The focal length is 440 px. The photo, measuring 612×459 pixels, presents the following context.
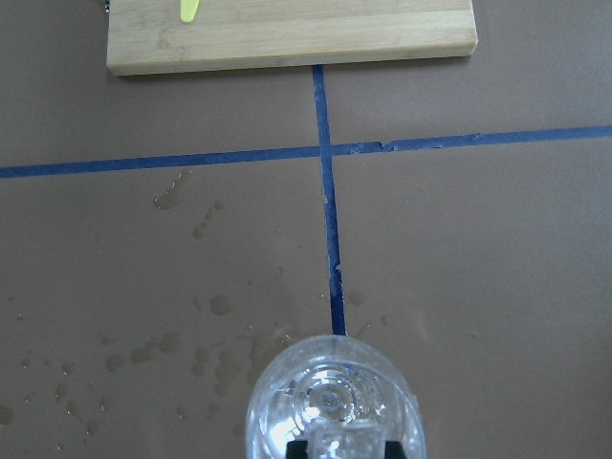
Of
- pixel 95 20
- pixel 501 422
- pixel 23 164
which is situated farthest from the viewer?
pixel 95 20

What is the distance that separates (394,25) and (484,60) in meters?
0.089

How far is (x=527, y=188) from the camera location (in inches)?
14.83

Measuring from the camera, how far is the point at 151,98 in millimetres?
401

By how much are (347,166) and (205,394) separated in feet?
0.721

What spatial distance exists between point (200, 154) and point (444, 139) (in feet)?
0.703

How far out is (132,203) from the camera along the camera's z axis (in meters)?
0.381

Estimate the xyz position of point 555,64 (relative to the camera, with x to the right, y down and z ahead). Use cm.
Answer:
(22.5, -14.9, 40.1)

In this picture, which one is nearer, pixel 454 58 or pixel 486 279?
pixel 486 279

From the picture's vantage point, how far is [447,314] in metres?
0.356

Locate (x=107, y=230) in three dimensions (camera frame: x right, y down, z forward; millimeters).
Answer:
(-170, 2, 376)

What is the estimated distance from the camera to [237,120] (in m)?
0.395

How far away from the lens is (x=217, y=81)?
0.404 m

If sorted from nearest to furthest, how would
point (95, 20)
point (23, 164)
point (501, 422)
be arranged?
1. point (501, 422)
2. point (23, 164)
3. point (95, 20)

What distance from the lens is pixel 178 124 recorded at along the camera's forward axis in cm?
39.5

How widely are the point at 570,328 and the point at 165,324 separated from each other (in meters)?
0.325

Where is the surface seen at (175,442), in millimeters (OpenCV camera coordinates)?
(-101, 165, 339)

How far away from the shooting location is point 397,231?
371mm

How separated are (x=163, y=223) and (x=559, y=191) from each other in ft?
1.109

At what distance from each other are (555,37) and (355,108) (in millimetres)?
198

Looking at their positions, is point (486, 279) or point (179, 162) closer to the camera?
point (486, 279)

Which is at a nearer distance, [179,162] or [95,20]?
[179,162]

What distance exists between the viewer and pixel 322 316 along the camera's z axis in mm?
357
